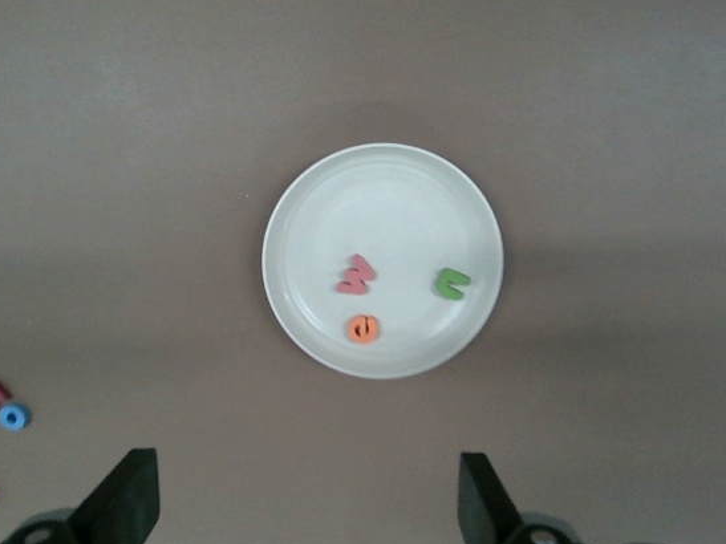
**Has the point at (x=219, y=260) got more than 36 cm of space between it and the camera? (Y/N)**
Y.

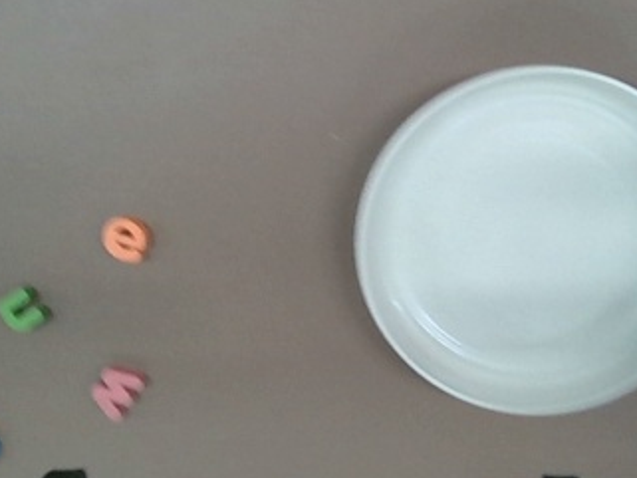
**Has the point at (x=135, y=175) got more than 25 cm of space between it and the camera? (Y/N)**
Y.

